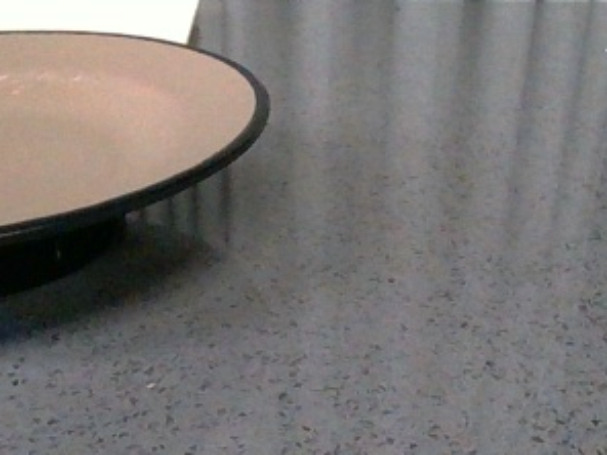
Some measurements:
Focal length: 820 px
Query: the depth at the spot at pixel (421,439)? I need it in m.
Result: 0.205 m
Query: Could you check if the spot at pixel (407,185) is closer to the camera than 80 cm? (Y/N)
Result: Y
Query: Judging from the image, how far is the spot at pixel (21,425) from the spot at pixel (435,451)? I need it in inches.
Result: 4.2 in
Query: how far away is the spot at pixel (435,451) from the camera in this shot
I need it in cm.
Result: 20.1 cm
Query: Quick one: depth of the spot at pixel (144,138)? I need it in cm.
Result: 32.2 cm
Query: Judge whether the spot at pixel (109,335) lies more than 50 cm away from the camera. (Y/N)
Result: N
